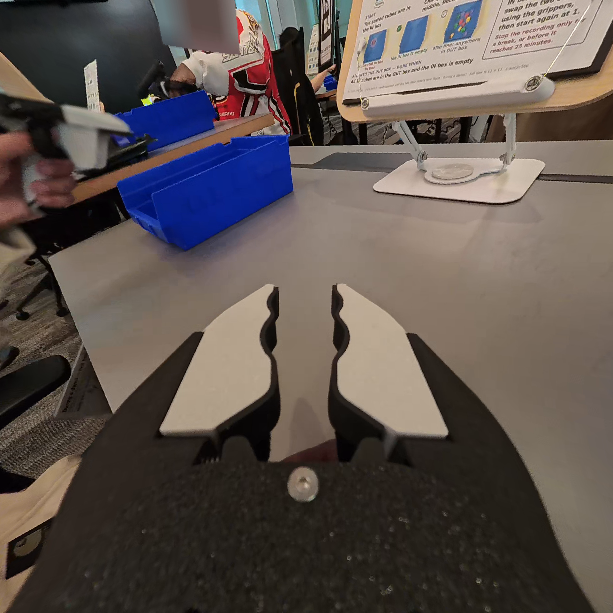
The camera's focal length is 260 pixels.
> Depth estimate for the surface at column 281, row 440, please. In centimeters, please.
18.5 centimeters.
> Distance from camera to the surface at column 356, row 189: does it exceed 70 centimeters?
Nope.
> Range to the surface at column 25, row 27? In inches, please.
93.0 inches.
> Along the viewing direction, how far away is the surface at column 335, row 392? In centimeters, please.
7.2 centimeters.
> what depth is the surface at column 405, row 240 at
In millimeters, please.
334 millimeters.
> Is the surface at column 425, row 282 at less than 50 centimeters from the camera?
Yep.
